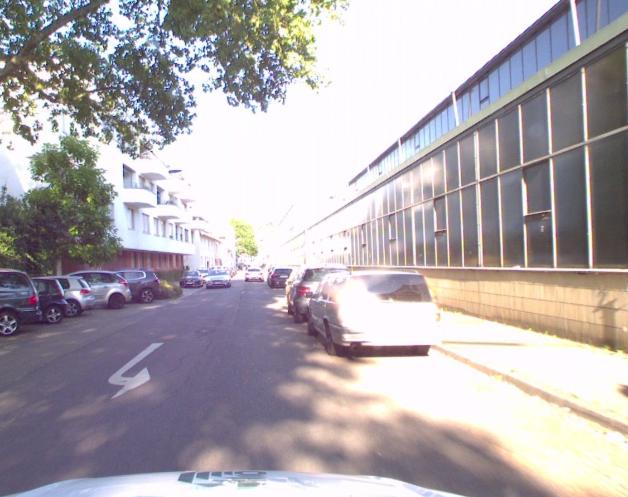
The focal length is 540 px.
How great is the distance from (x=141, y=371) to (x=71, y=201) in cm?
2227

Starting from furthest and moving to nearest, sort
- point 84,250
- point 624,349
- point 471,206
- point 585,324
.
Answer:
point 84,250 → point 471,206 → point 585,324 → point 624,349

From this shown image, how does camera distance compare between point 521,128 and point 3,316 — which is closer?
point 521,128

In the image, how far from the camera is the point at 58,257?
2748 centimetres

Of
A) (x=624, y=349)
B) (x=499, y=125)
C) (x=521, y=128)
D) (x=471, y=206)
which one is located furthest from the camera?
(x=471, y=206)

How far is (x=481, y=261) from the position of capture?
43.2 ft

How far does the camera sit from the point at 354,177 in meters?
55.8

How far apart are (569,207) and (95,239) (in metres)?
25.5

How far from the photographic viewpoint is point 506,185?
1203cm

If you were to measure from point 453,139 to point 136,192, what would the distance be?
90.3ft

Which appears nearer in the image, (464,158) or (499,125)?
(499,125)

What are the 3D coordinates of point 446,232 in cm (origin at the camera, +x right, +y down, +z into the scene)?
(332, -39, 1533)

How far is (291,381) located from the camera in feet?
23.1

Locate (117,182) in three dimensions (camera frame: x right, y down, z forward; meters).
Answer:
(-13.56, -4.45, 35.34)

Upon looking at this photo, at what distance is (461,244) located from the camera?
14162mm

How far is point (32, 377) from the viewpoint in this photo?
731cm

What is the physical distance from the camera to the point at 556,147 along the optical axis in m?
10.2

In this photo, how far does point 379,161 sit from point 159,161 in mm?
18044

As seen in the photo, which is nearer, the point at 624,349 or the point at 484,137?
the point at 624,349

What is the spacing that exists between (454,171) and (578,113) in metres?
5.13

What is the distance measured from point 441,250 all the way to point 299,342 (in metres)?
6.49

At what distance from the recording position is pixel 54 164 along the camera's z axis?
2830cm

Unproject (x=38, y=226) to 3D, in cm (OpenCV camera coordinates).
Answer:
(-1409, -113, 2548)
